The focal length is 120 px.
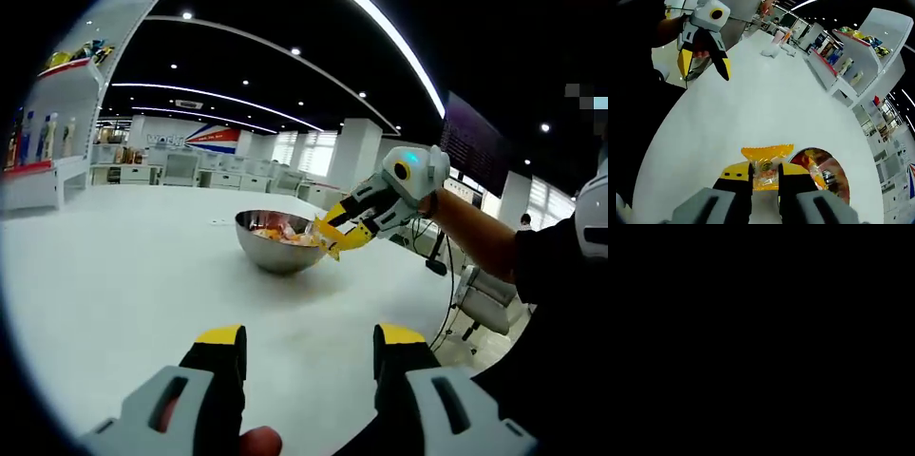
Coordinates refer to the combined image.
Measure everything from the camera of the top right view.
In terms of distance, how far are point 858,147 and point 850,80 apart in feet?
2.12

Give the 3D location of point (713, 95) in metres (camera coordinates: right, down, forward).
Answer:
(-0.143, -0.044, 0.302)

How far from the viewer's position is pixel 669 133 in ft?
0.59

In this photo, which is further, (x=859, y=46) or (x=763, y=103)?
(x=859, y=46)

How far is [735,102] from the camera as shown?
330 mm

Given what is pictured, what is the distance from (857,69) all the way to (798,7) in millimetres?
6325

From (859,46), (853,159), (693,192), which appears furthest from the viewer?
(859,46)

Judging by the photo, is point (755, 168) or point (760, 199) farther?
point (760, 199)

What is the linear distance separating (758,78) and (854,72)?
0.99 metres

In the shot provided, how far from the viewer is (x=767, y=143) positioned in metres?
0.29

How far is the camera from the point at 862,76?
77.6 centimetres

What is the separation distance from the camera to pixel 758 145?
0.28 metres

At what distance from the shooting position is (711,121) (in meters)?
0.25

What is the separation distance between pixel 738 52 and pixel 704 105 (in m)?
0.41

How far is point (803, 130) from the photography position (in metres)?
0.39

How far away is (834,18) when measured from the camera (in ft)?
10.61

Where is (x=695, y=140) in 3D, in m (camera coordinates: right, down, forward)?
(-0.142, 0.060, 0.207)
